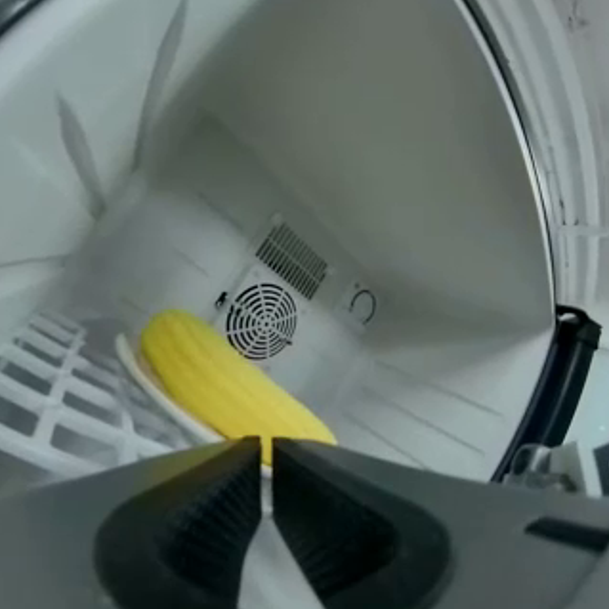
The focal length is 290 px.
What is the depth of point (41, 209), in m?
0.070
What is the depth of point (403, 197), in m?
0.215
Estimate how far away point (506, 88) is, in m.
0.103
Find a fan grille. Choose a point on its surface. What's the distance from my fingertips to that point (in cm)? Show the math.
Where the fingertips would meet: at (290, 430), depth ≈ 11.0 cm
Fan grille: at (260, 323), depth ≈ 29.6 cm
Ahead = object depth - fingertip depth = 29.6 - 11.0 = 18.6 cm
Right of the fingertips ≈ -1.9 cm
Down from the fingertips ≈ -2.8 cm
Distance = √(ahead² + right² + down²) = √(18.6² + (-1.9)² + (-2.8)²) = 18.9 cm
